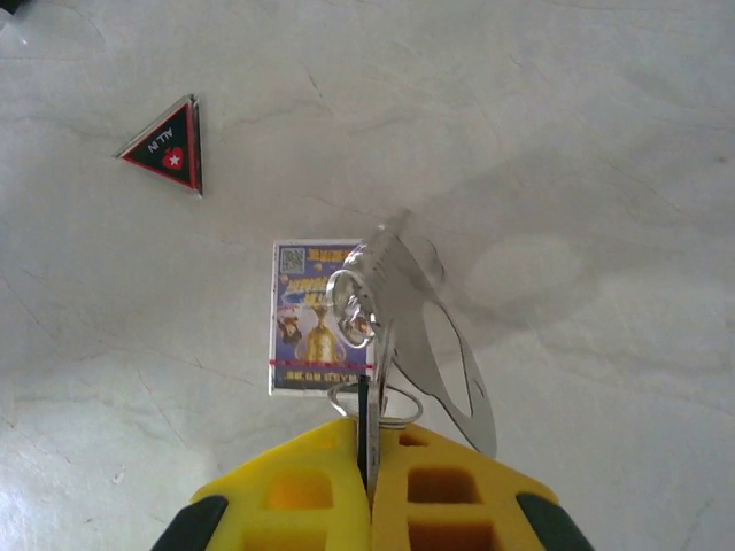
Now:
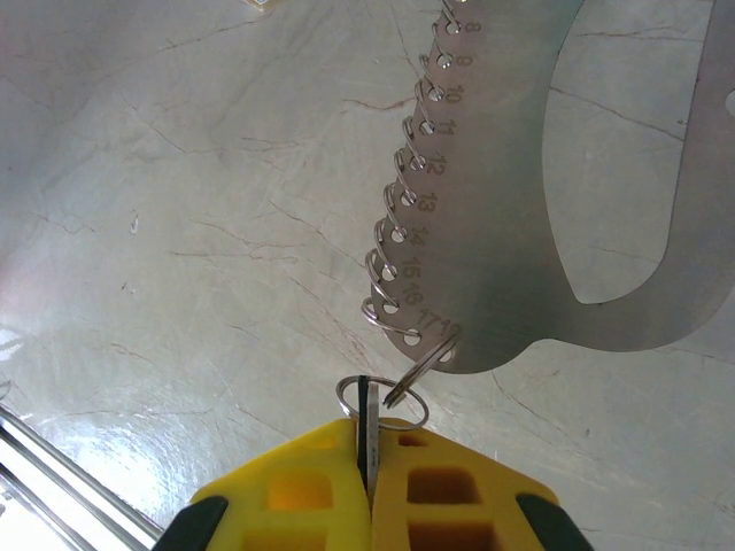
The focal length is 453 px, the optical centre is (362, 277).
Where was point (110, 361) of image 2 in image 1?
out of view
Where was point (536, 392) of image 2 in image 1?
out of view
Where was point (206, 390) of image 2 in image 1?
out of view
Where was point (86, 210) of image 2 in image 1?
[67, 441]
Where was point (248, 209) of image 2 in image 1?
hidden
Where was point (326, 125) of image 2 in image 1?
hidden
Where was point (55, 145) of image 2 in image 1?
[48, 370]
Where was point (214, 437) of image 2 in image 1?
out of view
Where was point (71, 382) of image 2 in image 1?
out of view
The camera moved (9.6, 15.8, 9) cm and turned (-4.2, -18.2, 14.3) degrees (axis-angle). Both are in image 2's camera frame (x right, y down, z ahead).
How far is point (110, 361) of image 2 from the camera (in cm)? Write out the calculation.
Same point in image 1: out of view, so can't triangulate
Depth ≈ 26.0 cm
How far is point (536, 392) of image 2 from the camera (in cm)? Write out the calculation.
Same point in image 1: out of view, so can't triangulate
Depth ≈ 14.5 cm
